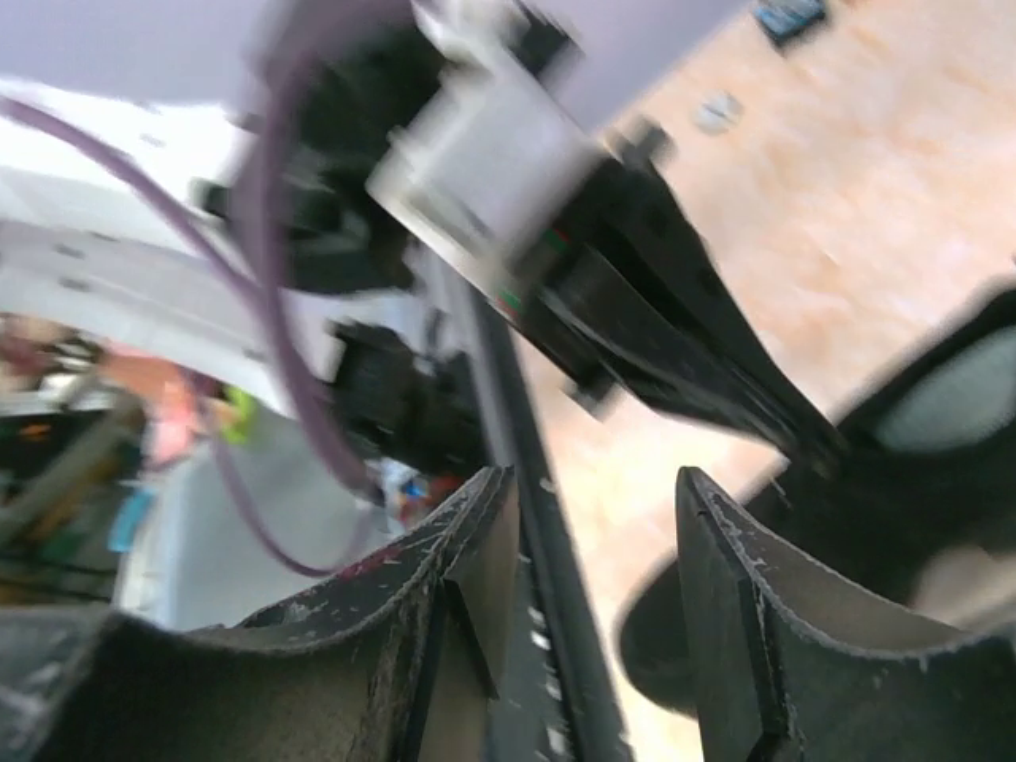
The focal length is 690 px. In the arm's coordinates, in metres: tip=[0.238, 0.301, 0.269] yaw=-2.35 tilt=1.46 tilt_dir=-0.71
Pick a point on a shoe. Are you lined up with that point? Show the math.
Shoe: at (1004, 440)
Spot straight below the gripper: (883, 670)
Gap right in the picture ≈ 0.082 m
Gap up in the picture ≈ 0.064 m
Picture right, in the arm's axes = (cos(yaw), sin(yaw)) = (cos(-2.35), sin(-2.35)) = (-0.703, -0.711)
Picture up, in the arm's axes = (-sin(yaw), cos(yaw)) = (0.711, -0.703)
Move = gap right × picture right + gap up × picture up = 0.082 × (-0.703, -0.711) + 0.064 × (0.711, -0.703) = (-0.012, -0.103) m
Goal = tip + move = (0.238, 0.301) + (-0.012, -0.103) = (0.226, 0.198) m
Distance to move = √((-0.012)² + (-0.103)²) = 0.104 m
Lined up (within 0.02 m)? 0.104 ≥ 0.02, so no
